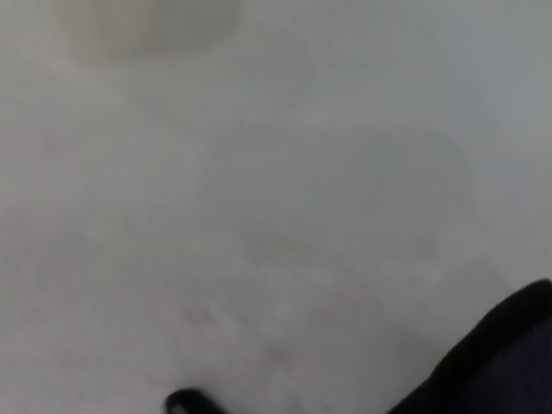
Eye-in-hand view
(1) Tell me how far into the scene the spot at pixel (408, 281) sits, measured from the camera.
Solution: 280 mm
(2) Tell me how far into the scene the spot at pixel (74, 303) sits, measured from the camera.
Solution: 275 mm
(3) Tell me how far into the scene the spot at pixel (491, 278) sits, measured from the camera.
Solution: 280 mm
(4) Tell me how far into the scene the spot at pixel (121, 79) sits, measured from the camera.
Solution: 333 mm
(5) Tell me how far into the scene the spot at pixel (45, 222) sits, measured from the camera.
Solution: 293 mm
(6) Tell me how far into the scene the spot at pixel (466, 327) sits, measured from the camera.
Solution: 270 mm
